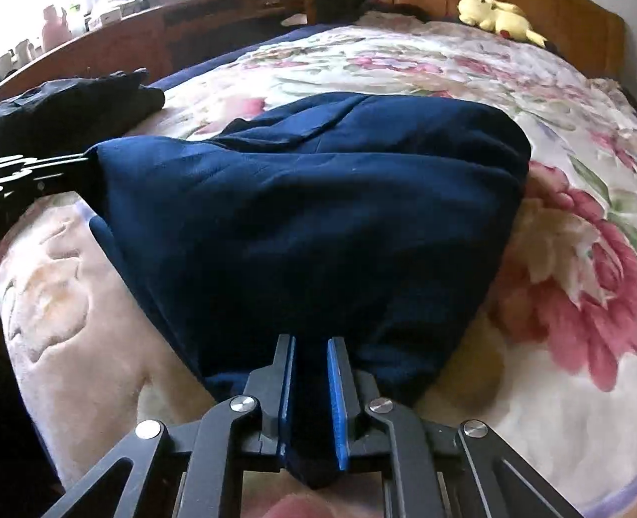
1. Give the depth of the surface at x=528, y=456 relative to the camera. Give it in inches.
Somewhere near 4.0 inches.
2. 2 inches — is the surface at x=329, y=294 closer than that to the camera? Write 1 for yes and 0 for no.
0
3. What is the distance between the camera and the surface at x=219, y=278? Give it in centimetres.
Close to 12.7 centimetres.
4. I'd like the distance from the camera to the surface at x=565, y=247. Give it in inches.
Somewhere near 7.8 inches.
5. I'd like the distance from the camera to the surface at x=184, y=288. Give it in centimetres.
The surface at x=184, y=288 sits about 12.5 centimetres away.
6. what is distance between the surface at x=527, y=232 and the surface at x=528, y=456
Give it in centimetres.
Estimated: 16.7 centimetres.
